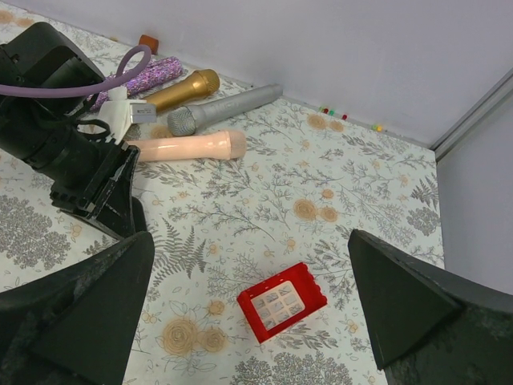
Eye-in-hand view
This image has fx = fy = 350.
To reach the grey-headed microphone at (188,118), the hand has to go left.
The camera is separated from the grey-headed microphone by 54.7 cm.
